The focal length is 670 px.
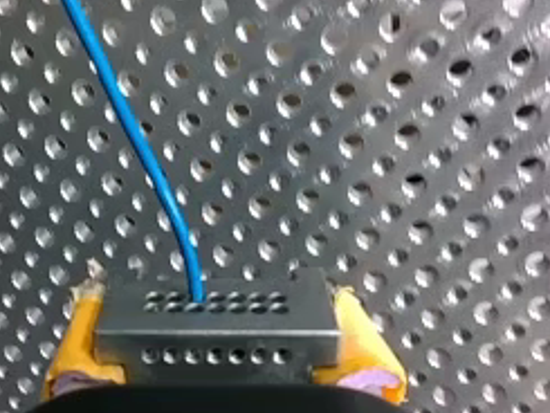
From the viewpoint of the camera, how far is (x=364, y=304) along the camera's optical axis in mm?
288

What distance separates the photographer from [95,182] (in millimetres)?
280

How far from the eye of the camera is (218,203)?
0.910 feet

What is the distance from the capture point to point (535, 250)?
0.269 meters

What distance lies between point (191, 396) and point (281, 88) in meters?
0.184

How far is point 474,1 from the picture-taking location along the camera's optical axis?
0.236 metres

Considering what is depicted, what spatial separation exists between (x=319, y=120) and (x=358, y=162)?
0.022m

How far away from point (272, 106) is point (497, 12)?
0.082 meters

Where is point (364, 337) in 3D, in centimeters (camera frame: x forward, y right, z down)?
(12.2, 1.6, 2.3)

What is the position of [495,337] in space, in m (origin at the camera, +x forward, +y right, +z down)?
(0.287, 0.089, 0.054)

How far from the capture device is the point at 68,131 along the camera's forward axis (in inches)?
10.72

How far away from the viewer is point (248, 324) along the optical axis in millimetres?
115

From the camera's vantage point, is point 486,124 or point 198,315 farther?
point 486,124

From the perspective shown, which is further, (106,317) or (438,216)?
(438,216)

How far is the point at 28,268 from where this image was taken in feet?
0.992

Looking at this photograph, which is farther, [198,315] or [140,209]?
[140,209]

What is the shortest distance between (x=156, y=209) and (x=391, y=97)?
0.105 m
